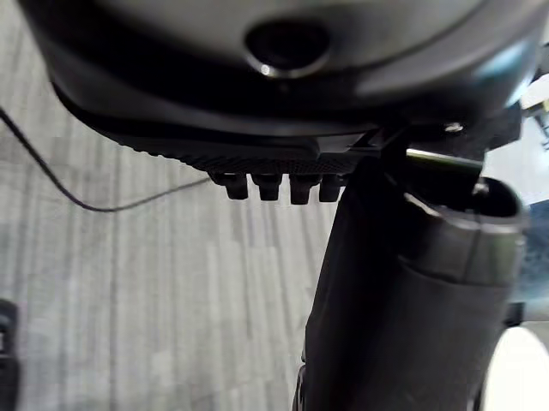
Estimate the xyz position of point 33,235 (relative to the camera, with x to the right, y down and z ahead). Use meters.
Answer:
(-0.485, 0.029, 0.487)

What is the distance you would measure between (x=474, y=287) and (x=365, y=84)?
42 millimetres

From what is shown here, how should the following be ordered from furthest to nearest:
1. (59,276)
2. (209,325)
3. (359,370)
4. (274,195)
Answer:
(209,325) > (59,276) > (274,195) > (359,370)

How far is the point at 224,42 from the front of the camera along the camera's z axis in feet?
0.142

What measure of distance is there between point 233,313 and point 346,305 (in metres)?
0.697

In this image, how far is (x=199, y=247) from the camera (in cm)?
68.7

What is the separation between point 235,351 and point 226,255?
0.253 meters

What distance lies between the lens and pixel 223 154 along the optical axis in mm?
68

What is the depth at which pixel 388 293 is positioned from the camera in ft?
0.172

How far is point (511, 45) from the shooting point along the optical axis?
44 millimetres

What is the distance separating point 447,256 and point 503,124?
0.034m

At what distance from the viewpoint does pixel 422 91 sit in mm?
47

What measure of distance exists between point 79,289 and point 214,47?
649mm

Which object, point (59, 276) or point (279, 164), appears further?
point (59, 276)

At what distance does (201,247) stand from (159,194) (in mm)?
172

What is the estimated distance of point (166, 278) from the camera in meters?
0.624

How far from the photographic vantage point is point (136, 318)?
56.7 centimetres

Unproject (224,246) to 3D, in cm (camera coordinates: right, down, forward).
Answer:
(-17.5, 7.5, 72.8)

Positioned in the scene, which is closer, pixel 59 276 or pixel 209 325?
pixel 59 276

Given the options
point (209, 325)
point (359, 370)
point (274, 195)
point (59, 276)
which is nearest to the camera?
point (359, 370)

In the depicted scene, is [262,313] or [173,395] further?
[262,313]

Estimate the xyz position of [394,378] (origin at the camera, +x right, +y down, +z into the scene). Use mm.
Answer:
(24, 35, 57)

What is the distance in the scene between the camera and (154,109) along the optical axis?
0.173 feet
